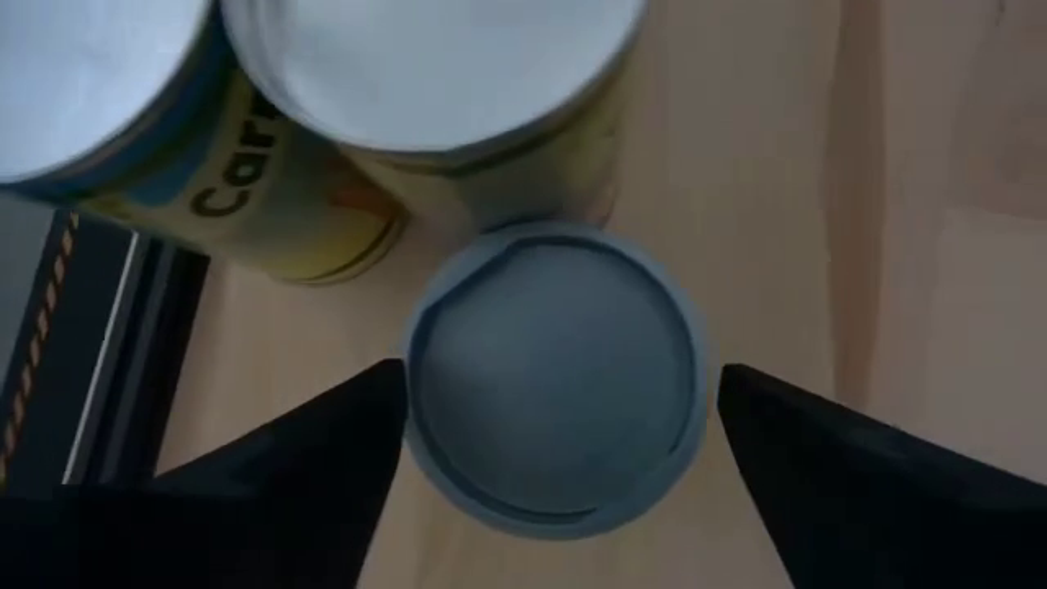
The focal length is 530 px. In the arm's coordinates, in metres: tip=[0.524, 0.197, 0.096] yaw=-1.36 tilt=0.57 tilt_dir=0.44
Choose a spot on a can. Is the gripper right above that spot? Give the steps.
Can: pixel (202, 169)
Where the gripper would land: (576, 391)
Gap right in the picture ≈ -0.071 m
Gap up in the picture ≈ 0.042 m
Picture right, in the arm's axes = (cos(yaw), sin(yaw)) = (cos(-1.36), sin(-1.36)) = (0.209, -0.978)
Picture up, in the arm's axes = (-sin(yaw), cos(yaw)) = (0.978, 0.209)
Move = gap right × picture right + gap up × picture up = -0.071 × (0.209, -0.978) + 0.042 × (0.978, 0.209) = (0.026, 0.078) m
Goal = tip + move = (0.524, 0.197) + (0.026, 0.078) = (0.550, 0.275) m
Distance to move = √(0.026² + 0.078²) = 0.082 m
Lined up (within 0.02 m)? 0.082 ≥ 0.02, so no
